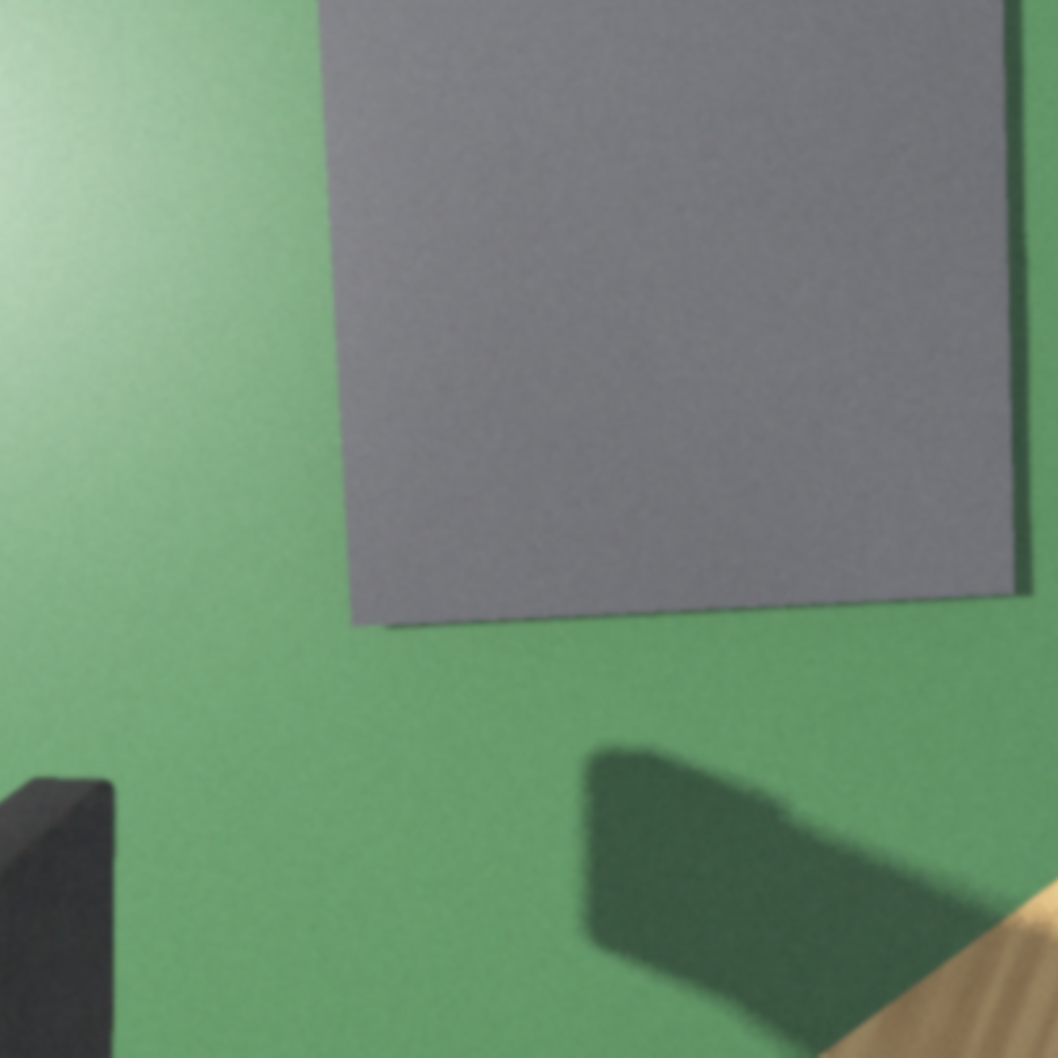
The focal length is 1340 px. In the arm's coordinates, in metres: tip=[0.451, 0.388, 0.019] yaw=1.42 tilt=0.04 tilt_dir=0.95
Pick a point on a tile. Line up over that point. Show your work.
Tile: at (668, 267)
Where the gripper would land: (568, 699)
Offset right in the picture ≈ 0.012 m
Offset up in the picture ≈ 0.060 m
Picture right, in the arm's axes = (cos(yaw), sin(yaw)) = (cos(1.42), sin(1.42)) = (0.150, 0.989)
Picture up, in the arm's axes = (-sin(yaw), cos(yaw)) = (-0.989, 0.150)
Move = offset right * picture right + offset up * picture up = 0.012 * (0.150, 0.989) + 0.060 * (-0.989, 0.150) = (-0.058, 0.021) m
Target = tip + move = (0.451, 0.388) + (-0.058, 0.021) = (0.393, 0.409) m
Length of the move = sqrt((-0.058)^2 + 0.021^2) = 0.062 m
Lined up before moving (within 0.02 m)? 0.062 >= 0.02, so no
